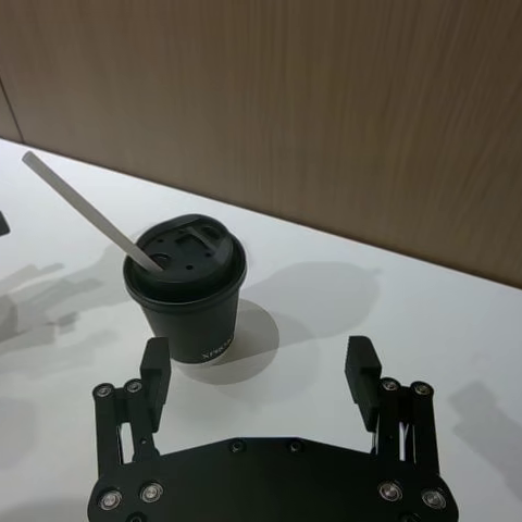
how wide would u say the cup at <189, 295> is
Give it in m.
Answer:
about 0.080 metres
